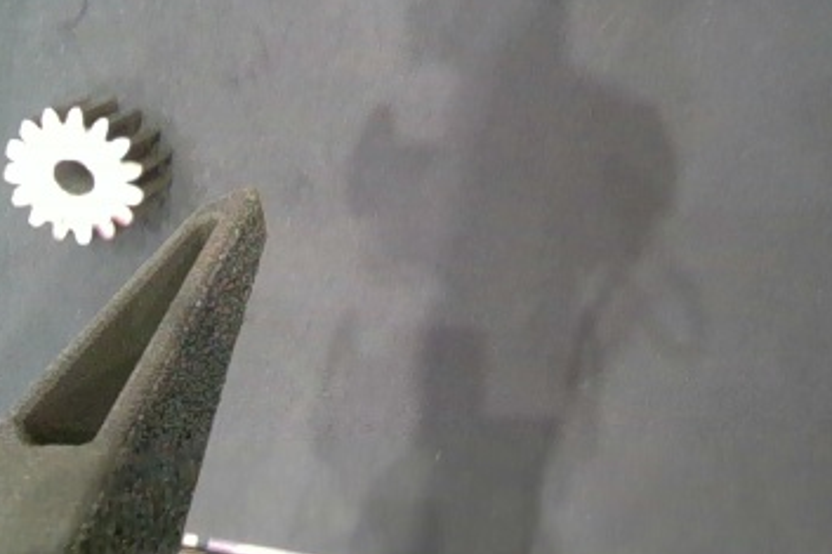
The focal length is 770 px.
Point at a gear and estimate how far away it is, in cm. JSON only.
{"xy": [88, 161], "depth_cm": 27.8}
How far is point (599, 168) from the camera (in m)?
0.310
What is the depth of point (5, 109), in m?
0.301
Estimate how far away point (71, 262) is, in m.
0.323
